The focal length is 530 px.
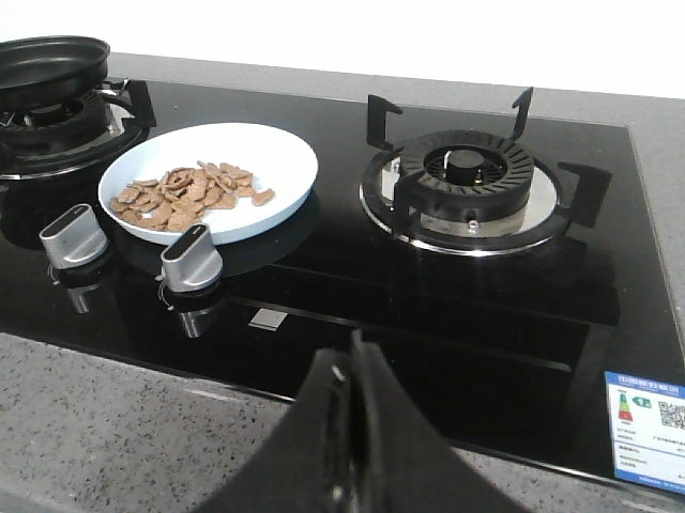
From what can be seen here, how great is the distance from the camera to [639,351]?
31.8cm

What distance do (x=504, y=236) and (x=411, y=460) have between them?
0.346 metres

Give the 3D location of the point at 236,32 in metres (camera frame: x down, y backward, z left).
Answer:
(-0.290, -0.727, 0.141)

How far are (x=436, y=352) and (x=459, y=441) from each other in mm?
59

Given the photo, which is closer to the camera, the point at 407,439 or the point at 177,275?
the point at 407,439

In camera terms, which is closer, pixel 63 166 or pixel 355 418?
pixel 355 418

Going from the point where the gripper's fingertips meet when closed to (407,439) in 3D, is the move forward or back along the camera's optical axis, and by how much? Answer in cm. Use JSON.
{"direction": "back", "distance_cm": 4.0}

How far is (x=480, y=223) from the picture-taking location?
1.348 feet

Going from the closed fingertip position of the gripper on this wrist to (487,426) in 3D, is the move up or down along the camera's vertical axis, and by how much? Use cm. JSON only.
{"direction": "down", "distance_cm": 6.5}

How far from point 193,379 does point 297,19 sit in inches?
21.03

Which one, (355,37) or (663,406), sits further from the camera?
(355,37)

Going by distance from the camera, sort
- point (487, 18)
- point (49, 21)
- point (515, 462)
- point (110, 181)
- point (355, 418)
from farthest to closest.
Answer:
point (49, 21), point (487, 18), point (110, 181), point (515, 462), point (355, 418)

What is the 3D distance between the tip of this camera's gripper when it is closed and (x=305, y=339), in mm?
220

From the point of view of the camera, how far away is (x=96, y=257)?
0.388 meters

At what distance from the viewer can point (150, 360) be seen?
0.326m

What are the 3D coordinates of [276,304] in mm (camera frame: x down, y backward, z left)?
(41, -358, 43)

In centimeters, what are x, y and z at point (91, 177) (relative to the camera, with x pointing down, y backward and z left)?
(-6.3, -50.5, 23.6)

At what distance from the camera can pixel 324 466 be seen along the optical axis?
0.071 meters

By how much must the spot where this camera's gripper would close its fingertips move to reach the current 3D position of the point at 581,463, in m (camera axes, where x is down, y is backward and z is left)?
(0.077, -0.148, -0.118)

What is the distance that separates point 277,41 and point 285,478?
0.723 metres

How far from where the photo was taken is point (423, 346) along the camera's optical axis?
32.6 cm

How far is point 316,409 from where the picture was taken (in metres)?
0.086

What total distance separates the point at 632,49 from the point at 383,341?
0.506m

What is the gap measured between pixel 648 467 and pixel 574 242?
182 millimetres

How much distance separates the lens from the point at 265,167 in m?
0.495

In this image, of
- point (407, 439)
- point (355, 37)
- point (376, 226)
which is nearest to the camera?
point (407, 439)

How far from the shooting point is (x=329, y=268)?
38.6cm
